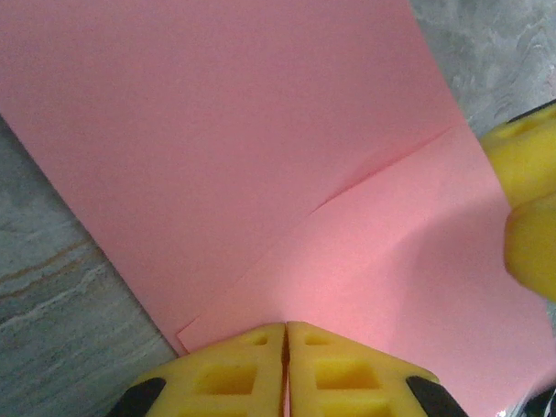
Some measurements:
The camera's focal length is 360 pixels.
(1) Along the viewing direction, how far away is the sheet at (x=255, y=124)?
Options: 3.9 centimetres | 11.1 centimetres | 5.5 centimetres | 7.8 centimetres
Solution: 7.8 centimetres
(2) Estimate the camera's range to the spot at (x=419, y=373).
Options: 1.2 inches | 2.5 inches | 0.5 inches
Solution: 2.5 inches
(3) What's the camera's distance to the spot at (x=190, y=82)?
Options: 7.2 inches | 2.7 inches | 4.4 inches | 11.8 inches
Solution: 2.7 inches
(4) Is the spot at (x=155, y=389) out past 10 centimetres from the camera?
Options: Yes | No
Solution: No
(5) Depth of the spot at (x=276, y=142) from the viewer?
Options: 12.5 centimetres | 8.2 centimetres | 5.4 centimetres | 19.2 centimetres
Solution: 8.2 centimetres
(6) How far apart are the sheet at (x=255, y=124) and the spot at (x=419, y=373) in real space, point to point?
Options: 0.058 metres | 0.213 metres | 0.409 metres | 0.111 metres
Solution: 0.058 metres
